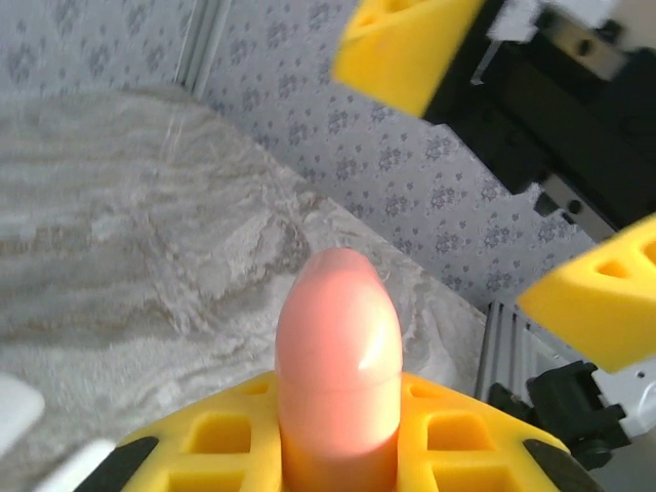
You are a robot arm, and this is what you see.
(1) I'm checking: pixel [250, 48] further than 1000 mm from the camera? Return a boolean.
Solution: False
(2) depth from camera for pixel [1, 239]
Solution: 37.2 cm
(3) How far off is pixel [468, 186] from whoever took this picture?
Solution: 68.3 cm
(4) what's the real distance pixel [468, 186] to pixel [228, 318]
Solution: 46.3 cm
